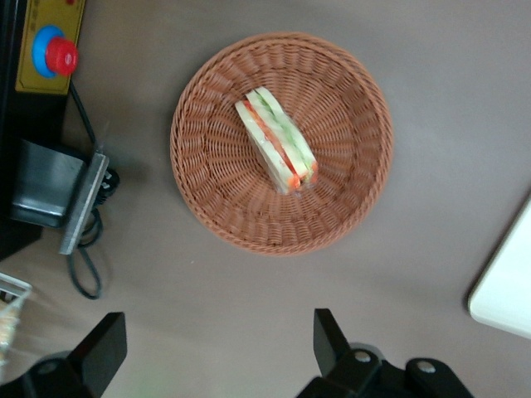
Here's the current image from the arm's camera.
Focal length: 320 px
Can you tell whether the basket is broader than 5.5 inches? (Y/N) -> Y
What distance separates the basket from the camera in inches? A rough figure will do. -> roughly 19 inches
